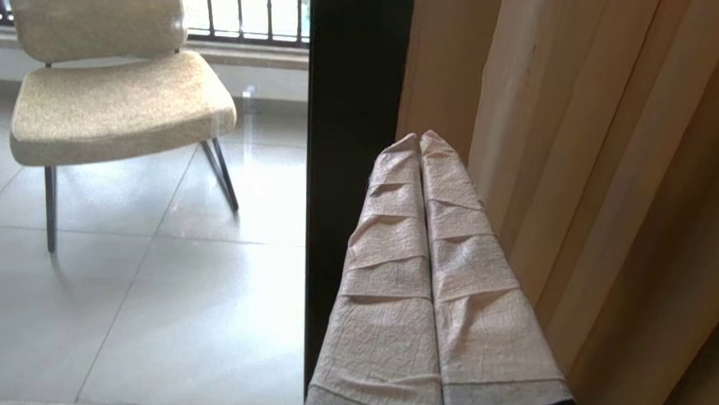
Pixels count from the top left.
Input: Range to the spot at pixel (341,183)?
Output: 77.2 centimetres
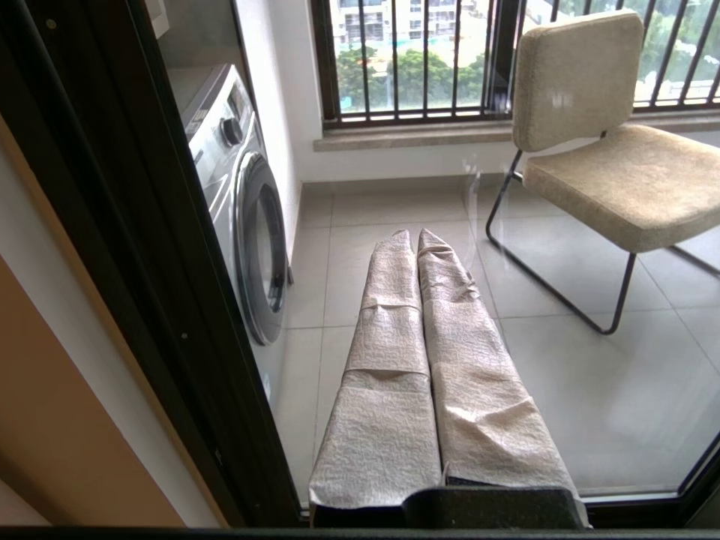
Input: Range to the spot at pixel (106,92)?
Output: 46.2 centimetres
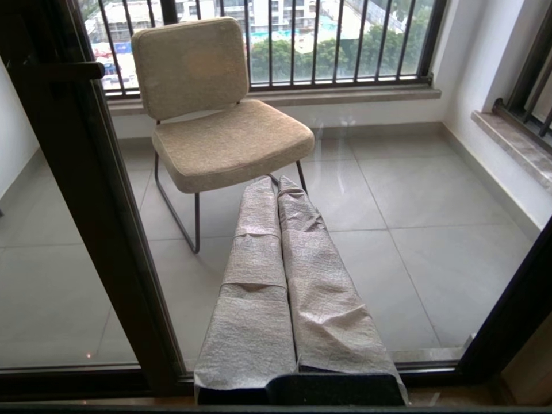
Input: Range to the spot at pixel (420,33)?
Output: 217.8 centimetres
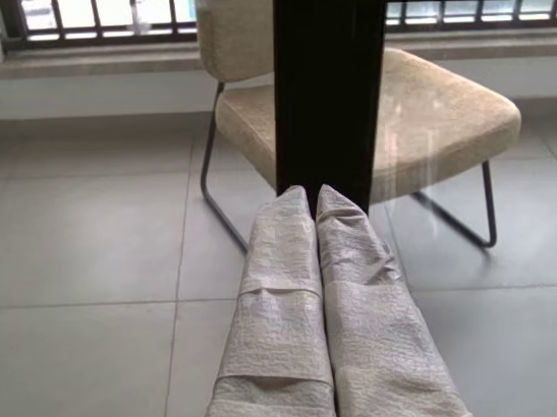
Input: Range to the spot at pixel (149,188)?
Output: 203.0 centimetres
